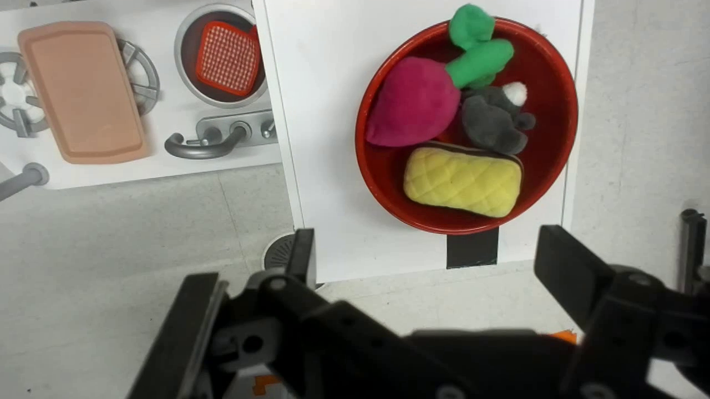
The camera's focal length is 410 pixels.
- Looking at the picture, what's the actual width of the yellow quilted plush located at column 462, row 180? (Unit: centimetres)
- 4.1 centimetres or so.
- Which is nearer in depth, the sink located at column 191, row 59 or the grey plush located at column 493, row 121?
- The nearer one is the grey plush.
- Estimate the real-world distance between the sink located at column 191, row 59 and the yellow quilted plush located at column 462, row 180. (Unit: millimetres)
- Looks like 545 millimetres.
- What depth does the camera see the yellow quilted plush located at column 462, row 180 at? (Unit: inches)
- 11.5 inches or so.
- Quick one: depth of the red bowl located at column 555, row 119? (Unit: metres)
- The camera is 0.297 metres from the red bowl located at column 555, row 119.
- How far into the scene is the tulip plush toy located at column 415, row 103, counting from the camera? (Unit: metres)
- Estimated at 0.276 metres.
